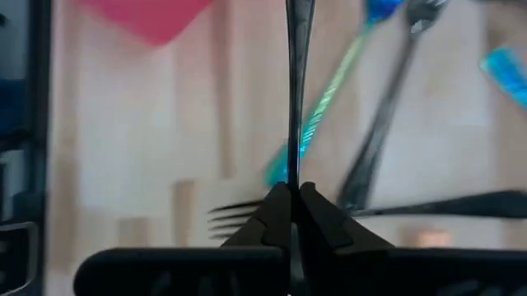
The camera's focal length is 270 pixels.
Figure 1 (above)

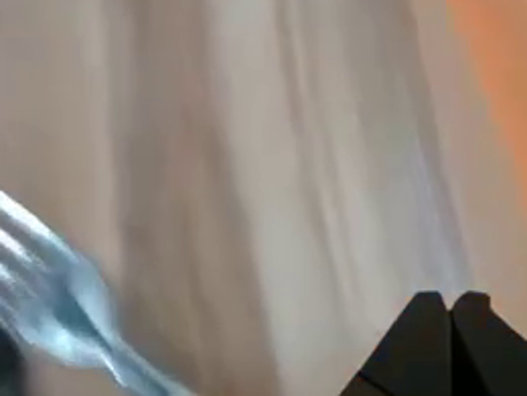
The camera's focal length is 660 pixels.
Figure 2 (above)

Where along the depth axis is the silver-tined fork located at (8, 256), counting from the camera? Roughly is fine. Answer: Approximately 183mm.
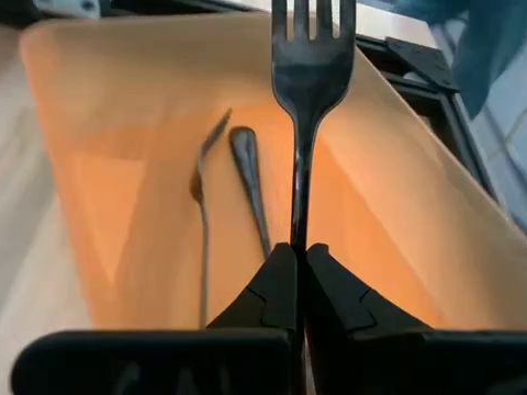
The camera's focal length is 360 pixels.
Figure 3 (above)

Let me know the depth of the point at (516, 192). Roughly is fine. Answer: Approximately 1659mm.
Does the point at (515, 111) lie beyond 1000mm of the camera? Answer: Yep.
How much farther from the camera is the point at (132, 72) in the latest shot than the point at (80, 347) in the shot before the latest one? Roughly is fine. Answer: 83mm.
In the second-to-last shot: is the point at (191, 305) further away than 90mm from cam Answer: Yep.
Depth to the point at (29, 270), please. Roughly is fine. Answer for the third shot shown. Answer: Approximately 172mm.
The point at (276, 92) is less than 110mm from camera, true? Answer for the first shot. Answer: Nope.
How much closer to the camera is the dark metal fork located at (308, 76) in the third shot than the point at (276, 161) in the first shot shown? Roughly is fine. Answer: 90mm.
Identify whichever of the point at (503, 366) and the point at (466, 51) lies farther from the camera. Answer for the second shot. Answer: The point at (466, 51).
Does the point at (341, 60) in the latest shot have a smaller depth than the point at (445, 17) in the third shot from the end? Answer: Yep.
